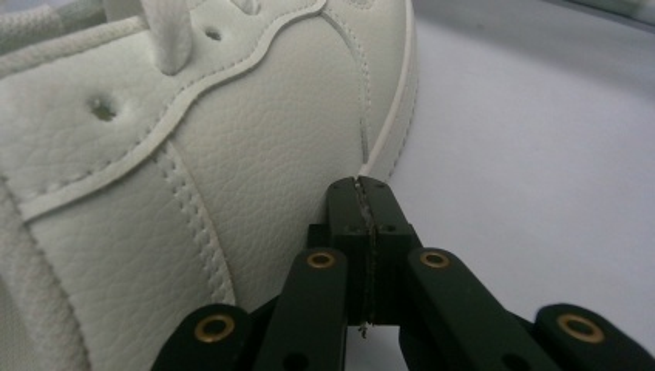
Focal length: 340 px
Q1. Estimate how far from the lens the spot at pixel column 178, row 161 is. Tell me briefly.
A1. The spot at pixel column 178, row 161 sits about 7.0cm away.

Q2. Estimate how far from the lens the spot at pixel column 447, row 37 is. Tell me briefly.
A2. The spot at pixel column 447, row 37 sits about 17.2cm away.

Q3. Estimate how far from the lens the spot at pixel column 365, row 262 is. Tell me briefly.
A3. The spot at pixel column 365, row 262 sits about 7.8cm away.

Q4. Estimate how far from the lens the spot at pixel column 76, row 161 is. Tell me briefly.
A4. The spot at pixel column 76, row 161 sits about 6.1cm away.

